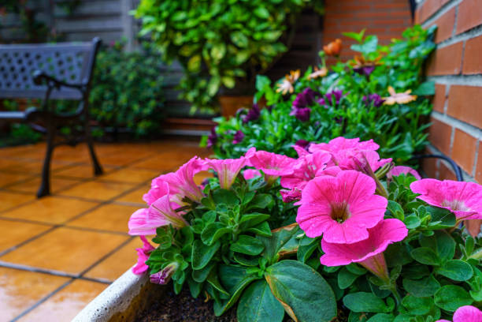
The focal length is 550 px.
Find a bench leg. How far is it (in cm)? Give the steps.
Location: (47, 165)
Edge pixels: (42, 196), (52, 126)
Size in the image = √((52 − 42)² + (196 − 126)²) = 71 px
True size ≈ 36.4 cm
Distance from the camera = focal length × true size / size in the image = 550 × 36.4 / 71 = 282.0 cm
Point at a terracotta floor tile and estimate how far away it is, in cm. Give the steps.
Location: (98, 190)
Edge pixels: (59, 192), (132, 186)
Size in the image = √((132 − 59)² + (192 − 186)²) = 73 px
True size ≈ 39.1 cm
Distance from the camera = focal length × true size / size in the image = 550 × 39.1 / 73 = 294.6 cm
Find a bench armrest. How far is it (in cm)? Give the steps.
Location: (52, 80)
Edge pixels: (33, 75), (81, 87)
Size in the image = √((81 − 33)² + (87 − 75)²) = 49 px
True size ≈ 25.8 cm
Distance from the camera = focal length × true size / size in the image = 550 × 25.8 / 49 = 289.6 cm
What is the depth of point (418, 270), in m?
1.191
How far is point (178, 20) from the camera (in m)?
3.498
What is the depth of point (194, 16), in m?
3.441
